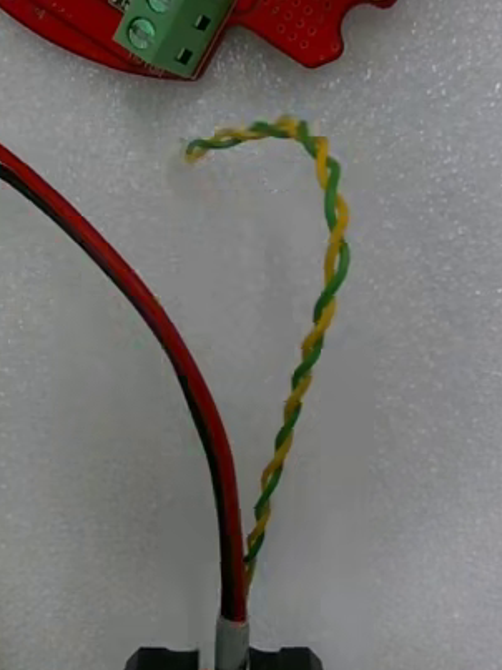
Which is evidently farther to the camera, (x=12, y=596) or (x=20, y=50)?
(x=12, y=596)

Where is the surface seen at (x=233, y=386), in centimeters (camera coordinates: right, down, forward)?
(-0.3, 0.9, 11.1)

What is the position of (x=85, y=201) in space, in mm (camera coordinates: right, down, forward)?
(-27, -22, 106)

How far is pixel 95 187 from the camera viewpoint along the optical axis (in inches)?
4.16

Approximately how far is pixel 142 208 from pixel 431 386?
5.5 cm

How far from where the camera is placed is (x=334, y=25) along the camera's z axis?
9.3 cm

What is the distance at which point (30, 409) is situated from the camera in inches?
4.52

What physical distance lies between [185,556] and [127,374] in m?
0.04

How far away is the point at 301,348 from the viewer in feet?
0.35

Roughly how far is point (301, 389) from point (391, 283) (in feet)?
0.07

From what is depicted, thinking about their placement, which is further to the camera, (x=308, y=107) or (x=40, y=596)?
(x=40, y=596)

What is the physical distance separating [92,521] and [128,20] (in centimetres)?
8.3

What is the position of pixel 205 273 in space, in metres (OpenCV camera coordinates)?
(-0.007, -0.010, 0.107)

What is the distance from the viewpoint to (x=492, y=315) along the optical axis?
10.5cm

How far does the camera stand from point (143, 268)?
0.354ft

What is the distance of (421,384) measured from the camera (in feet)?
0.35

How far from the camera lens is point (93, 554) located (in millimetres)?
119

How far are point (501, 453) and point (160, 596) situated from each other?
66mm

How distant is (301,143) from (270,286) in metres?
0.02

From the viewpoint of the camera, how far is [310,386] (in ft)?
0.36
